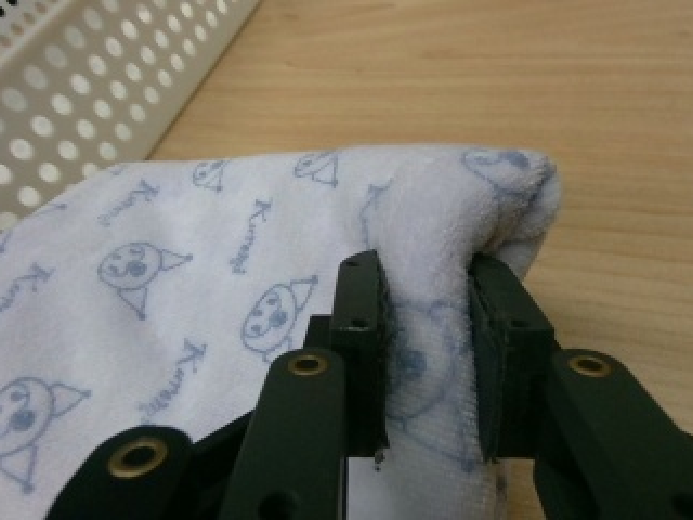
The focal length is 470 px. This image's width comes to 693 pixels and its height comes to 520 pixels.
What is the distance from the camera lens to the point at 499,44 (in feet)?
0.74

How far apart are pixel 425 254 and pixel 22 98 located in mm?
214

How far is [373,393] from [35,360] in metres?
0.10

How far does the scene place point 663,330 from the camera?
0.13m

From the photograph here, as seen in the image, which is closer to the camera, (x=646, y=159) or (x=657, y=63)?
(x=646, y=159)

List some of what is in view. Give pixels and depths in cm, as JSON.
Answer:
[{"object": "towel", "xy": [191, 237], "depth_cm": 16.2}]

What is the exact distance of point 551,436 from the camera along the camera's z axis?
0.228 ft

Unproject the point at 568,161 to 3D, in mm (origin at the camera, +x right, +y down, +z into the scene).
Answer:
(84, -37, 172)

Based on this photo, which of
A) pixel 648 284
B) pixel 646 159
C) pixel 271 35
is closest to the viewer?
pixel 648 284

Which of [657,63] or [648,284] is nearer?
[648,284]

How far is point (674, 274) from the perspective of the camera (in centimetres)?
13.5

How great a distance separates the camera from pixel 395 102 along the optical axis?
9.05 inches

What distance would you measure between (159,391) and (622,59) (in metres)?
0.21

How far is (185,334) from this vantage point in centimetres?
13.0

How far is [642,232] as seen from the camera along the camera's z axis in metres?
0.15

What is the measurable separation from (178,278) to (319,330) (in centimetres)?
7.7

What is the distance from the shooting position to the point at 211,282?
141 millimetres

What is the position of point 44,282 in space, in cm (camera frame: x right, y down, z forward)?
(-9.1, 0.7, 14.8)
